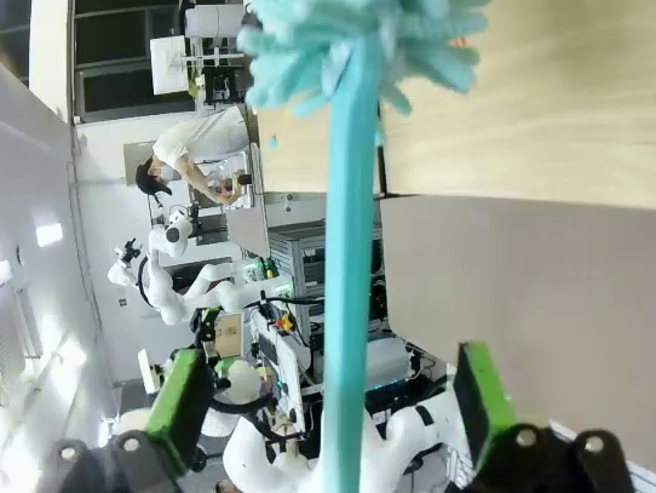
<question>Which of the spot at pixel <640, 35> and the spot at pixel <119, 86> is at the greater distance from the camera?</question>
<answer>the spot at pixel <119, 86></answer>
<question>Which of the shelf board located at <558, 93> and the spot at pixel <438, 349> is at the greater distance from the camera?</question>
<answer>the spot at pixel <438, 349></answer>
<question>Which of the spot at pixel <164, 63> and the spot at pixel <560, 99> is at the greater distance from the camera?</question>
<answer>the spot at pixel <164, 63></answer>
<question>So is the spot at pixel <160, 98> further from the camera than 10 m, would you say? (Y/N)</question>
<answer>N</answer>
<question>please estimate depth for the spot at pixel <121, 411></question>
<answer>5.33 m</answer>
